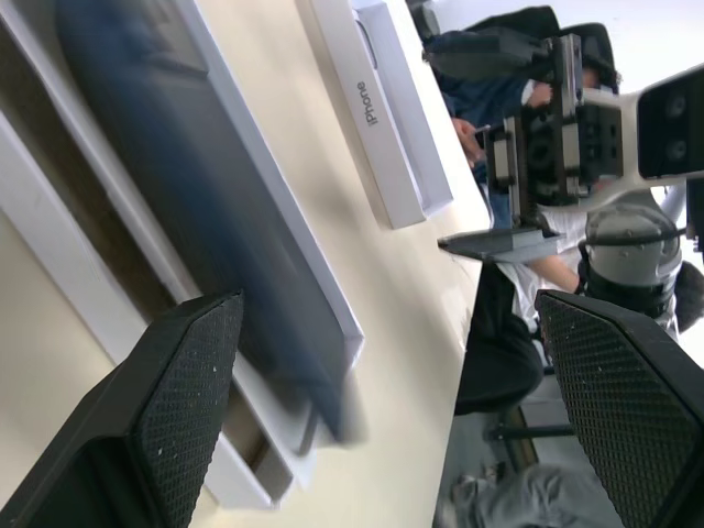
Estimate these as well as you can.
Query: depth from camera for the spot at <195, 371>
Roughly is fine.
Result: Its depth is about 7 centimetres.
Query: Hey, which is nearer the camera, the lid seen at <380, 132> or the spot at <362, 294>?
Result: It's the spot at <362, 294>.
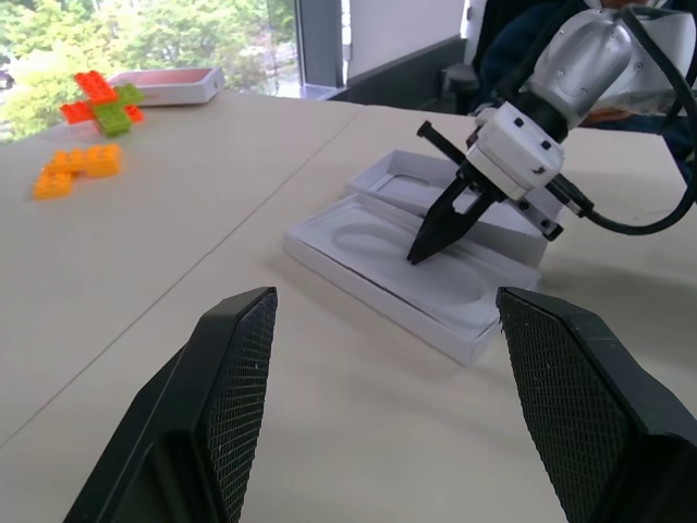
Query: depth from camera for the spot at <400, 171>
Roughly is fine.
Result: Its depth is about 43 centimetres.
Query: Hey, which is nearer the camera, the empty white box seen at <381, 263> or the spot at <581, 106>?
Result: It's the spot at <581, 106>.
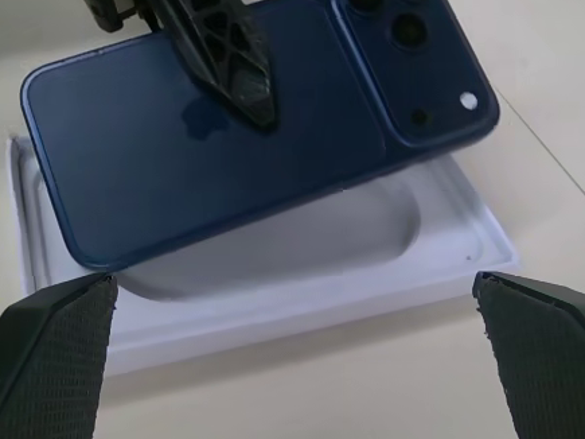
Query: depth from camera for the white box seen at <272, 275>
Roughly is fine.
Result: Its depth is about 19 centimetres.
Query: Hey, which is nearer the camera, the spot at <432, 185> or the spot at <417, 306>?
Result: It's the spot at <417, 306>.
